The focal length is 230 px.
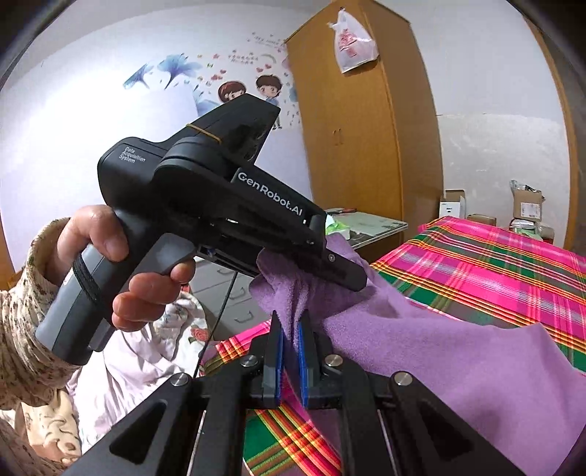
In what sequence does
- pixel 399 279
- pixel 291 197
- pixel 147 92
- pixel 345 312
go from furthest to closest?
pixel 147 92
pixel 399 279
pixel 345 312
pixel 291 197

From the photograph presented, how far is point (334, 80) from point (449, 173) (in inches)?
36.92

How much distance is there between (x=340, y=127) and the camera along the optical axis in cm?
116.1

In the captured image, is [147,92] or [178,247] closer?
[178,247]

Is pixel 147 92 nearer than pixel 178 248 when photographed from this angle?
No

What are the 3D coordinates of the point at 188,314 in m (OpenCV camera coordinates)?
(-0.426, 0.246, 0.860)

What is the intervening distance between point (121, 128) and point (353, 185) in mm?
1508

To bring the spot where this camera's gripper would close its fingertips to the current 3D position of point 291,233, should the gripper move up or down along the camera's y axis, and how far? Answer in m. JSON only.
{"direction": "up", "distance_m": 0.047}

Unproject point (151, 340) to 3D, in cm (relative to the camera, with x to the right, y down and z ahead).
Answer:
(-44.6, 27.2, 59.0)

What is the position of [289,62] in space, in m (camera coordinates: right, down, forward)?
(-0.005, -1.484, 1.249)

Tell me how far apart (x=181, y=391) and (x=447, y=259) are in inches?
17.71

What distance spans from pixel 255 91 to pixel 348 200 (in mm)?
1012

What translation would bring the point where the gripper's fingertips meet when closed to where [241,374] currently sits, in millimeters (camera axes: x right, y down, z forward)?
(-18, 5, -60)

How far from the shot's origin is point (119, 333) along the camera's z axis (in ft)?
1.713

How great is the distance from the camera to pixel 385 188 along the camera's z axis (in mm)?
1067

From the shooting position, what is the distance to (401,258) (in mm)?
395

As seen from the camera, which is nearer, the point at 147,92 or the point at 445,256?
the point at 445,256

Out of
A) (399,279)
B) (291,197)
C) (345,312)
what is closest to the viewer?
(291,197)

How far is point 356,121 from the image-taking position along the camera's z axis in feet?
3.416

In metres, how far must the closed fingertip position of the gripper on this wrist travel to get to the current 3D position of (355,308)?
0.041

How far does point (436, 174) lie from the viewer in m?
1.136

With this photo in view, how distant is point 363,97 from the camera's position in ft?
3.029

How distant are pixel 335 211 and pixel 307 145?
58.3cm

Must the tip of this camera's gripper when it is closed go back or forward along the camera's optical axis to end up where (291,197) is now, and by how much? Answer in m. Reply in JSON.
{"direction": "back", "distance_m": 0.030}

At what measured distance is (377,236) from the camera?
0.867m

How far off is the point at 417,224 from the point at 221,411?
4.338 ft

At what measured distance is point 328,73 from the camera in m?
1.019
